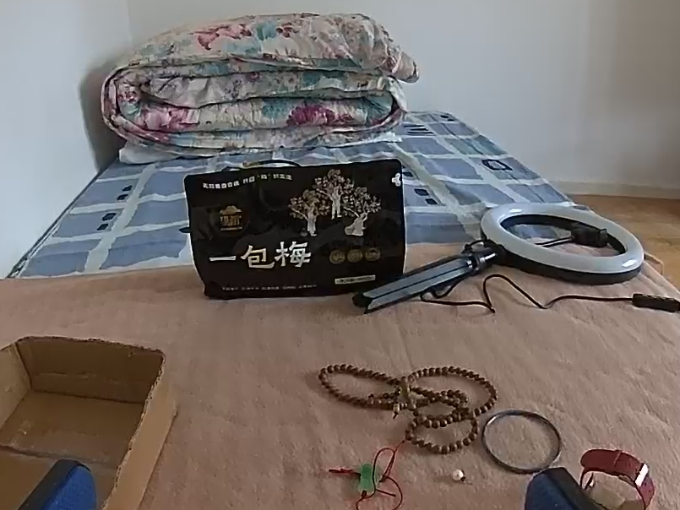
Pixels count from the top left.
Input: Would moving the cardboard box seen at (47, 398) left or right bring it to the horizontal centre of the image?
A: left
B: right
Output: B: right
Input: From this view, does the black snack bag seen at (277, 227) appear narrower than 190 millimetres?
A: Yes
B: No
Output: A: Yes
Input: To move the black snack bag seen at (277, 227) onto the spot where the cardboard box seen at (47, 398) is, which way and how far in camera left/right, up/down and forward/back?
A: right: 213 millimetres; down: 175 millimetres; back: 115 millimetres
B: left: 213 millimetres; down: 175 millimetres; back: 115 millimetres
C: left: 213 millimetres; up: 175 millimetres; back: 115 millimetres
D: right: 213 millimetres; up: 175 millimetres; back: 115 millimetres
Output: B: left: 213 millimetres; down: 175 millimetres; back: 115 millimetres
